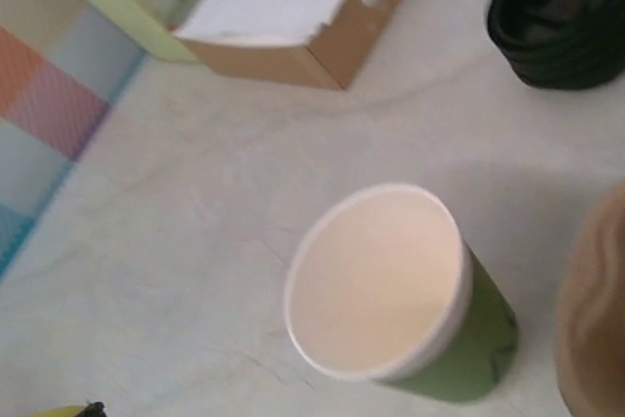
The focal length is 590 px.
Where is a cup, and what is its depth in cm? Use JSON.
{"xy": [392, 303], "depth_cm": 28.2}
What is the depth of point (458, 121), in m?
0.419
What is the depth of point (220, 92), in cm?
60.6
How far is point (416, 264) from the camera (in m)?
0.277
